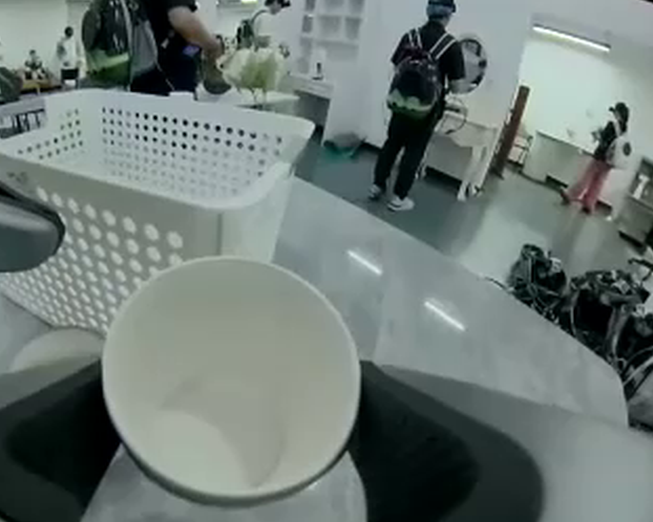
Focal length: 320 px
Is the spot at pixel (383,36) farther from the camera than the spot at pixel (43,105), or is it the other way around? The spot at pixel (383,36).
Which is further off, the spot at pixel (320,420) or the spot at pixel (292,149)? The spot at pixel (292,149).
Depth ordering question: the spot at pixel (17,15) in front of the spot at pixel (211,365) relative to the camera? Nope.
Depth estimate for the spot at pixel (236,250), please. [inches] No need to be exact. Roughly 7 in.
How far apart, point to point, are the spot at pixel (211,365) and the spot at pixel (17,15) (inches)? No need to be exact. Roughly 241 in.
